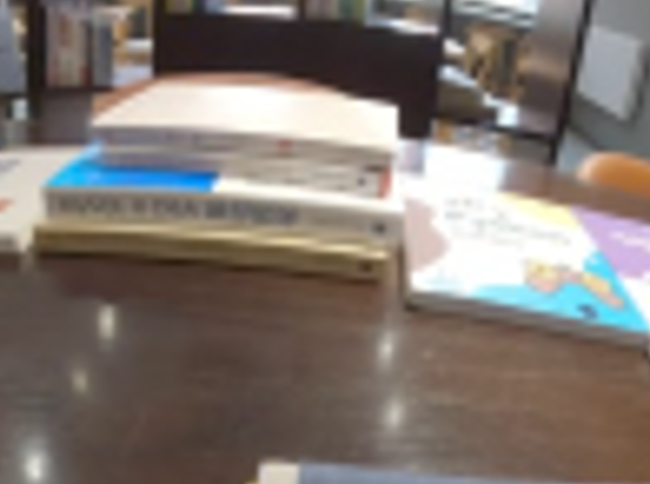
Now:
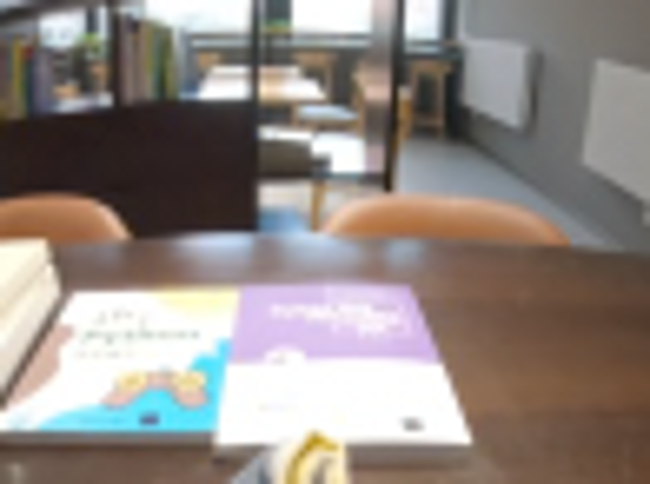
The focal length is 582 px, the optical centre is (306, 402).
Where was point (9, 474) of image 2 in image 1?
[449, 343]
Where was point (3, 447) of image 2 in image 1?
[419, 312]
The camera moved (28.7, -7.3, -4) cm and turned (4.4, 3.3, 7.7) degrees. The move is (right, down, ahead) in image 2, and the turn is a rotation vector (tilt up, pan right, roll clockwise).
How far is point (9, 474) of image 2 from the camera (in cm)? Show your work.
Match in image 1: (449, 343)
Lens distortion: too large to triangulate
Estimated depth ≈ 39.7 cm
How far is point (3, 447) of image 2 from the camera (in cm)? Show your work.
Match in image 1: (419, 312)
Lens distortion: too large to triangulate
Estimated depth ≈ 41.8 cm
